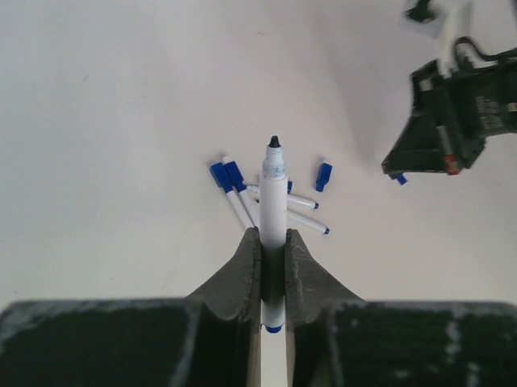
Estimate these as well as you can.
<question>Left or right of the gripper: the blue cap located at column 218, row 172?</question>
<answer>It's left for the blue cap located at column 218, row 172.</answer>
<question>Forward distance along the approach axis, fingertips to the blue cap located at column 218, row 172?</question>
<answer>0.168 metres along the approach axis.</answer>
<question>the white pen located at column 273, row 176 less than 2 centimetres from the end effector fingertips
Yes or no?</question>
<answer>no</answer>
